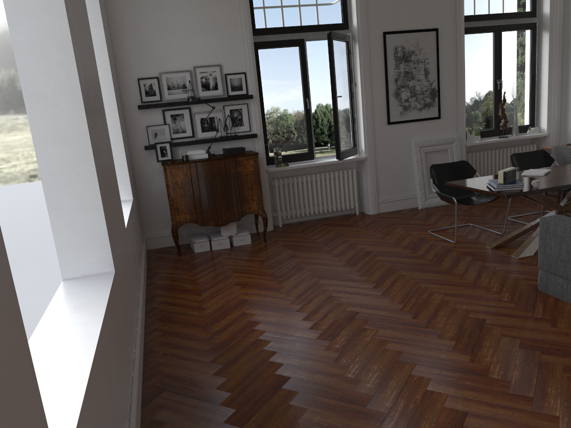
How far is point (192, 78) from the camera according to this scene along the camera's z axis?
6.61 m

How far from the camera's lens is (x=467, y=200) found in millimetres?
6060

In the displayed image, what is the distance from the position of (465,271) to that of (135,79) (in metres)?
4.67

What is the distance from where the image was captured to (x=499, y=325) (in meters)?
3.71

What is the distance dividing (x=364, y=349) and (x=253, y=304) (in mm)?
1359

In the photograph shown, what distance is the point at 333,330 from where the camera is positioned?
391 cm

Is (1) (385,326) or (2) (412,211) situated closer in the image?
(1) (385,326)

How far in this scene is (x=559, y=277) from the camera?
403 cm

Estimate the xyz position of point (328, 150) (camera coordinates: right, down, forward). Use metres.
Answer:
(0.93, -1.62, 10.80)

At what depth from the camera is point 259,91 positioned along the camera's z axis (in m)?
7.12

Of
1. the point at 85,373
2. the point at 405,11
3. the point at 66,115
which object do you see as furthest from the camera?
the point at 405,11

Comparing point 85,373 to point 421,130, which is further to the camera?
point 421,130

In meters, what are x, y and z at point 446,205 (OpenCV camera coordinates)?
(2.53, -0.31, 7.77)

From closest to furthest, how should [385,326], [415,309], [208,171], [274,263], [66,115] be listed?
1. [66,115]
2. [385,326]
3. [415,309]
4. [274,263]
5. [208,171]

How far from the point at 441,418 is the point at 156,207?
5.05 metres

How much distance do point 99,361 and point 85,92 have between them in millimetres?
1681

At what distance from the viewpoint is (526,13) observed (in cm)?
795

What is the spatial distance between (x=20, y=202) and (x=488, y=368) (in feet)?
53.3

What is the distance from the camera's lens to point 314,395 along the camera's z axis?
3047mm

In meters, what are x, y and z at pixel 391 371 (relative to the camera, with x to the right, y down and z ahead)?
(0.69, 0.96, 3.24)

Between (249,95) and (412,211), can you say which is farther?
(412,211)

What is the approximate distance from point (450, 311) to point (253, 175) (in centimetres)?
327

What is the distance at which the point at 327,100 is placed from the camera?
10.6 metres
